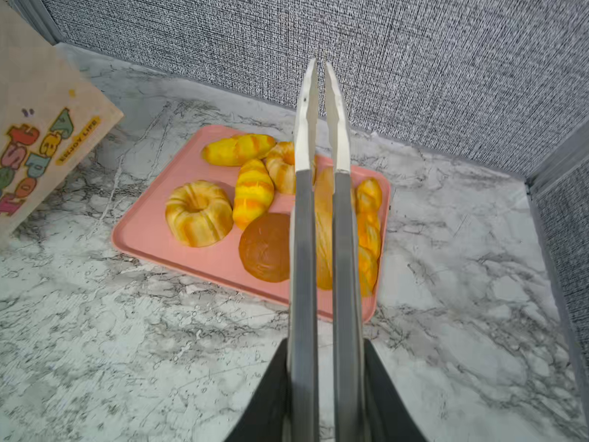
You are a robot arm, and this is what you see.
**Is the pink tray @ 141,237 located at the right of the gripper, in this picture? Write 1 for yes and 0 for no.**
0

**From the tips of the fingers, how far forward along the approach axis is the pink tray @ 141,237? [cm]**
24

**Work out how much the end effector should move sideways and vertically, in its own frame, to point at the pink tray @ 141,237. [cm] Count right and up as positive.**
-26, -10

